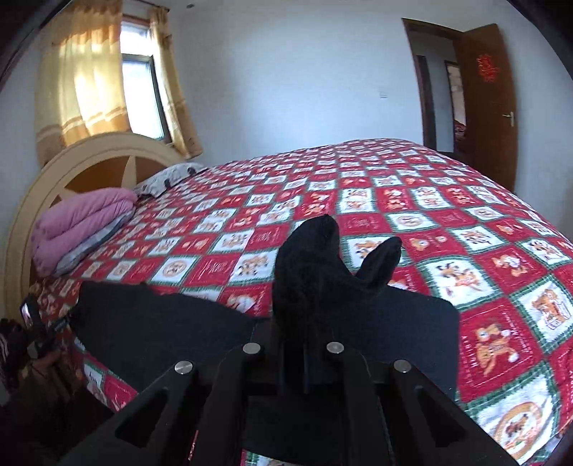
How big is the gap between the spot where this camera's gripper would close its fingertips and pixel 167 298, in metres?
0.237

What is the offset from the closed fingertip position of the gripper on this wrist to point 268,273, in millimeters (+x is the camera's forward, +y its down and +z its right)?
(200, 4, -32)

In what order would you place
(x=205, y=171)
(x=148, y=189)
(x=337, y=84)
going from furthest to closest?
(x=337, y=84)
(x=205, y=171)
(x=148, y=189)

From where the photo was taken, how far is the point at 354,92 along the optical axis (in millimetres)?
1830

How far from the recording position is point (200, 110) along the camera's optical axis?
2.088 m

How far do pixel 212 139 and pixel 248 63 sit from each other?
3.327 ft

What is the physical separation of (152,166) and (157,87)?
2.887 feet

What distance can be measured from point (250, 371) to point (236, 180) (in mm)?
956

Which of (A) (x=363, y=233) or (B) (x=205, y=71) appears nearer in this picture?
(A) (x=363, y=233)

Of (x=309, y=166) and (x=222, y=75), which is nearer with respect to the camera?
(x=309, y=166)

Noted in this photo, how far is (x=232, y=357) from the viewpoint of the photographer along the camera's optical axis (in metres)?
0.072

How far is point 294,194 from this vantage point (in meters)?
0.620

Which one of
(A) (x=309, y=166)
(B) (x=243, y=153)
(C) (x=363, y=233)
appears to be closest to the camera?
(C) (x=363, y=233)

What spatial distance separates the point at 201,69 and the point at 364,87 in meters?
1.856

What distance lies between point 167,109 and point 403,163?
1.966 meters

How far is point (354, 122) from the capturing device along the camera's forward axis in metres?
2.016

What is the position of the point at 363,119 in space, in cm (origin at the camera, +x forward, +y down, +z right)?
(197.8, -136.6, 80.2)

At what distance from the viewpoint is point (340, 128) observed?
6.836 feet

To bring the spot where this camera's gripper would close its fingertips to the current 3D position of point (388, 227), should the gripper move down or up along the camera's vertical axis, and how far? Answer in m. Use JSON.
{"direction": "up", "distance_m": 0.070}

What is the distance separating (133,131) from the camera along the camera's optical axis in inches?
44.65

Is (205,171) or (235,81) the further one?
(235,81)

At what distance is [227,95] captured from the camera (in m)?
1.978

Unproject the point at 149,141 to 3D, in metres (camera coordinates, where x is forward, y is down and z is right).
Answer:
(1.310, -0.819, -1.080)

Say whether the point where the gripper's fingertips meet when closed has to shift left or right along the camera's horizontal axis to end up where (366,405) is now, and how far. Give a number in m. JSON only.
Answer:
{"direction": "right", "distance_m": 0.021}

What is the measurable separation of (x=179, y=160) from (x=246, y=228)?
1658mm

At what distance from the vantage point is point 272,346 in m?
0.081

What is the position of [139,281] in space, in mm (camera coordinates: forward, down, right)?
(369, 71, -305)
